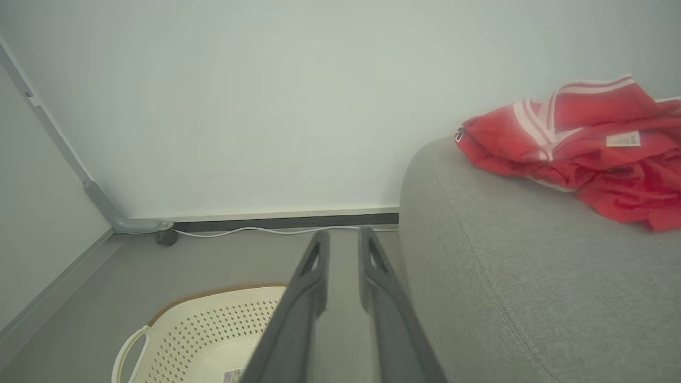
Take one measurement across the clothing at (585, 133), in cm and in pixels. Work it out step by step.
Physical size: about 12.3 cm
Edge pixels: (564, 189), (606, 82)
Apparent size = sqrt((606 - 564)^2 + (189 - 82)^2) = 115 px
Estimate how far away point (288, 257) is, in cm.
79.0
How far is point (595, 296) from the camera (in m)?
0.200
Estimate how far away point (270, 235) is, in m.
0.885
